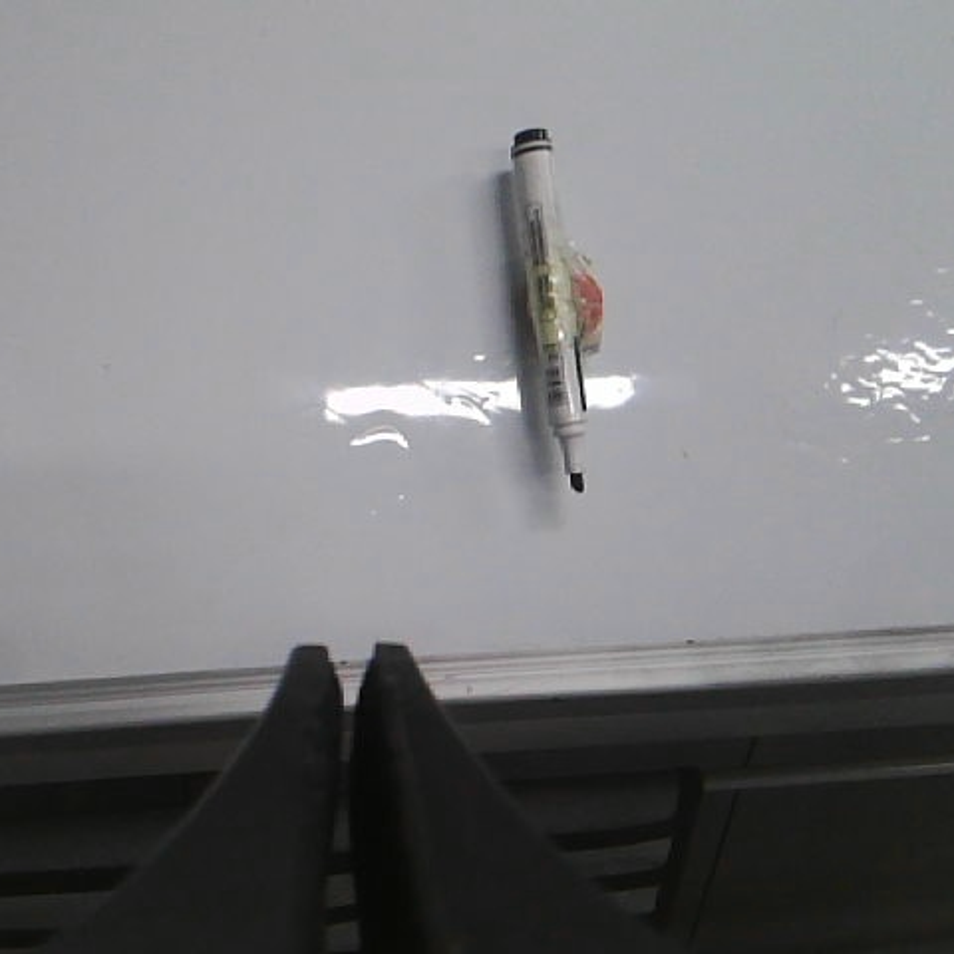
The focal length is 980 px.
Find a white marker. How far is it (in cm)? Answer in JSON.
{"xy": [555, 317], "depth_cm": 35.8}
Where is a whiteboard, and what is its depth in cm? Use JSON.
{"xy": [118, 322], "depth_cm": 36.9}
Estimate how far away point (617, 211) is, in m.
0.387
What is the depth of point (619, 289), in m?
0.386
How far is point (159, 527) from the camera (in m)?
0.369
